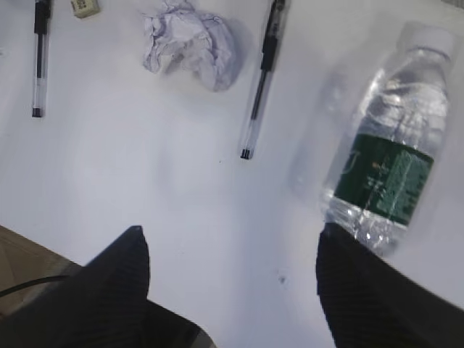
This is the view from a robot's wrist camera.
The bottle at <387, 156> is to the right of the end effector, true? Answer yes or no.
yes
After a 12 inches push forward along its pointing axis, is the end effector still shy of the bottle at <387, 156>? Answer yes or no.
no
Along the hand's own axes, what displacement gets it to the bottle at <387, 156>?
4.6 inches right / 1.3 inches down / 5.4 inches forward
